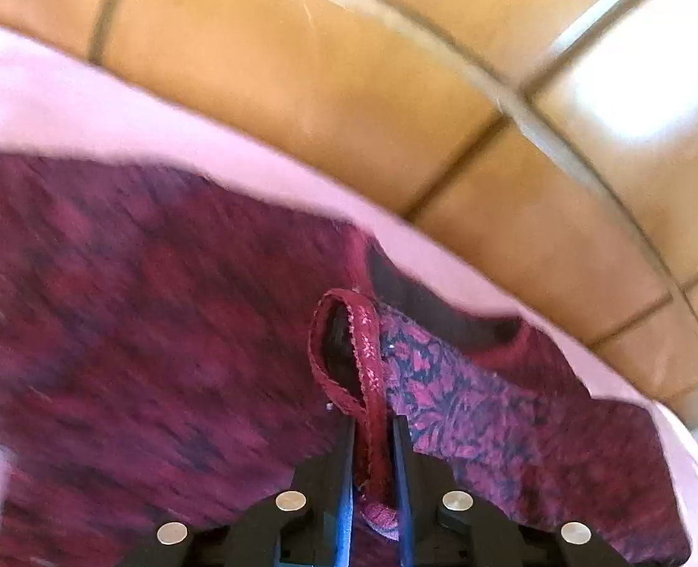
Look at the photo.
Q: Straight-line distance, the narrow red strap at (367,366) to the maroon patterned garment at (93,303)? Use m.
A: That's roughly 0.108 m.
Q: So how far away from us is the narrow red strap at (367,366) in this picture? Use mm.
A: Its depth is about 115 mm.
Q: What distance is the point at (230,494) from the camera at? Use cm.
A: I'd estimate 11.5 cm.
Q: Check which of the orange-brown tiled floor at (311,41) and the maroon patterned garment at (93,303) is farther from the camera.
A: Looks like the orange-brown tiled floor.
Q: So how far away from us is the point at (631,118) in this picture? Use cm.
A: Approximately 23.9 cm.
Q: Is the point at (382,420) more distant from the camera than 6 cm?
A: yep
